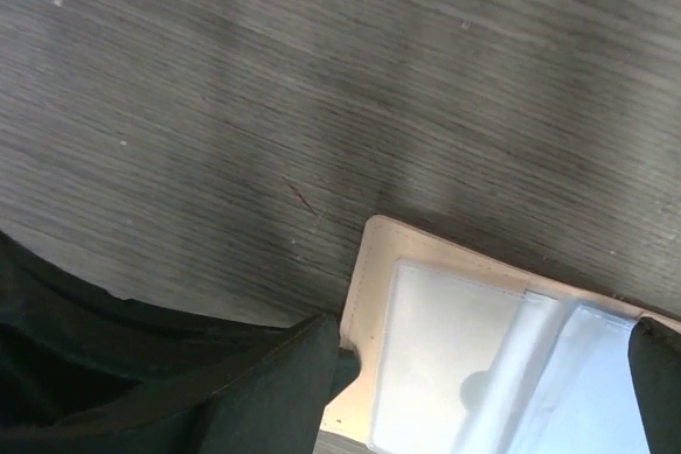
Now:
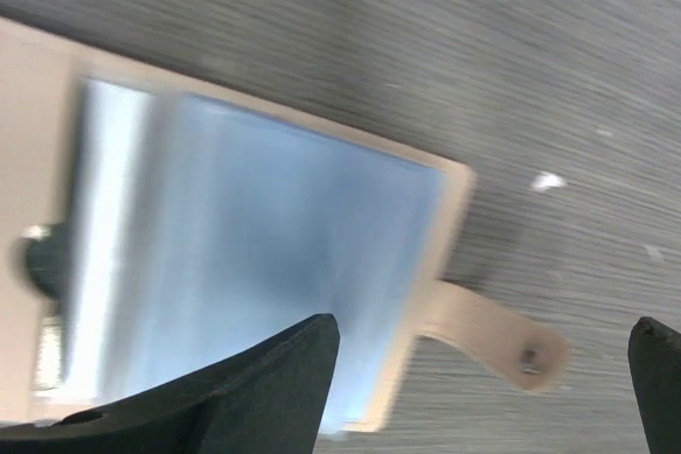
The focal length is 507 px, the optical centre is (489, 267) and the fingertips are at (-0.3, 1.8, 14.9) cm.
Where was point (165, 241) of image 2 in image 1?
[542, 395]
